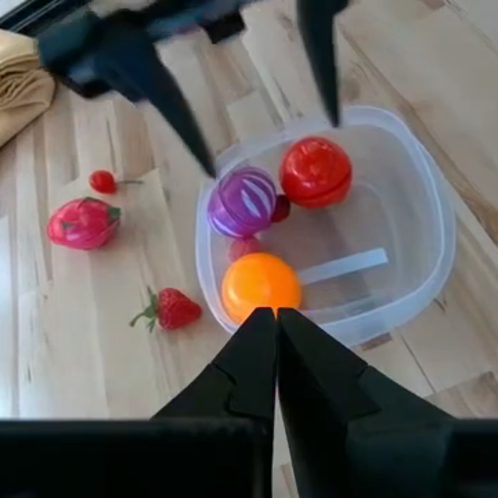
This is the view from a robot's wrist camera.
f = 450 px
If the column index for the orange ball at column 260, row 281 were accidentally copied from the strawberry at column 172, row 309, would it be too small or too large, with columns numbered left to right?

Too small

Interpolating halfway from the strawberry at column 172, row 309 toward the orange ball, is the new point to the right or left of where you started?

Right

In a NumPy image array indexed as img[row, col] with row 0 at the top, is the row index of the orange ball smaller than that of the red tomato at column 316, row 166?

No

